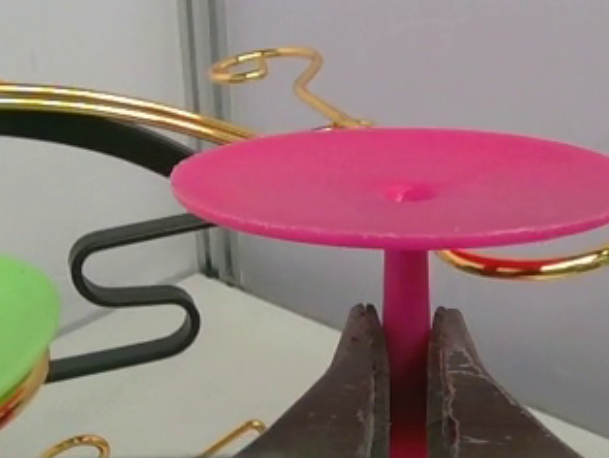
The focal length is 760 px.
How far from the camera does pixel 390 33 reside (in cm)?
58.3

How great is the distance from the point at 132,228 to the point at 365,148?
0.374ft

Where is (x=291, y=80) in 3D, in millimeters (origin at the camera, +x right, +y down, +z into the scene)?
(-9, -128, 664)

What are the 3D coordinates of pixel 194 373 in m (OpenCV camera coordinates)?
(-0.082, 0.112, 0.600)

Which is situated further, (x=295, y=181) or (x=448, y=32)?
(x=448, y=32)

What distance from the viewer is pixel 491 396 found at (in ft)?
0.317

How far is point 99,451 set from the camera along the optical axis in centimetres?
51.7

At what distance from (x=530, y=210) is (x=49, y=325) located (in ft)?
0.255

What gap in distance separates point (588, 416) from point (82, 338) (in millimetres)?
417

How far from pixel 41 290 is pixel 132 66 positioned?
0.566 meters

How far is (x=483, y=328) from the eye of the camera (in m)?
0.608

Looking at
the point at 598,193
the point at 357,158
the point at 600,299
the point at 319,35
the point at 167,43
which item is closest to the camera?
the point at 598,193

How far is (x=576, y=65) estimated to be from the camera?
49.2cm

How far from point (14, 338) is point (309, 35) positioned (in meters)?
0.546

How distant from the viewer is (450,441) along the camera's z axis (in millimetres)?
82

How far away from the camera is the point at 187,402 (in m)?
0.566

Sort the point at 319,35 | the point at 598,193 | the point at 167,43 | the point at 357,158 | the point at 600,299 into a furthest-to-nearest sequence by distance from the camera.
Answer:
the point at 167,43 > the point at 319,35 > the point at 600,299 > the point at 357,158 > the point at 598,193

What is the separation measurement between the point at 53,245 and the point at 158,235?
17.99 inches

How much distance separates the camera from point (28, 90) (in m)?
0.211

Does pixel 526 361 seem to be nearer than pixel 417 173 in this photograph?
No

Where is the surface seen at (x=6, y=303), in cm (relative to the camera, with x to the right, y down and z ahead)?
(-4.9, 1.3, 13.4)

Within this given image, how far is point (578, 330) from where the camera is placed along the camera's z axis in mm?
551

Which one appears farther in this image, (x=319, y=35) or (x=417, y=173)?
(x=319, y=35)
